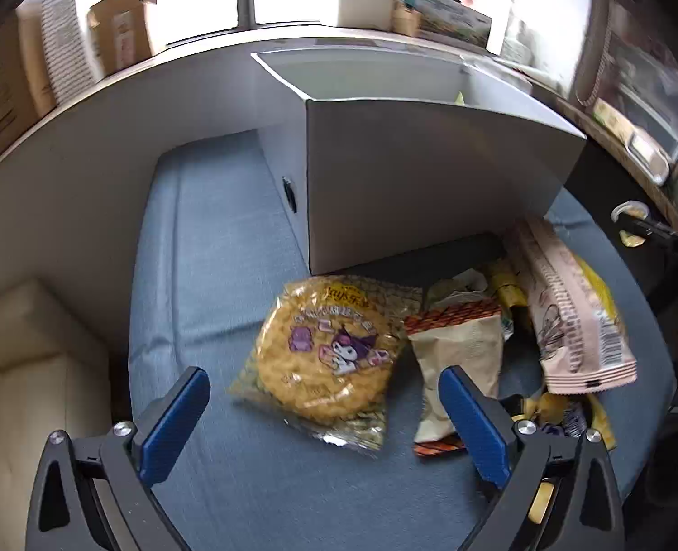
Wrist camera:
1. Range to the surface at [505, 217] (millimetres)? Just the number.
227
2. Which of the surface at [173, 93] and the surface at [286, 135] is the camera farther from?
surface at [173, 93]
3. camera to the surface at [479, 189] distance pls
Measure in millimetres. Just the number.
180
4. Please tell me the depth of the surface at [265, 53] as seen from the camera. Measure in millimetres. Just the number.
211
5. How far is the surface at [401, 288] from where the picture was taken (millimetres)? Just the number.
171
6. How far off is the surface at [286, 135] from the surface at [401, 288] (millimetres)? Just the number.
116
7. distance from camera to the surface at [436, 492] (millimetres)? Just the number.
113
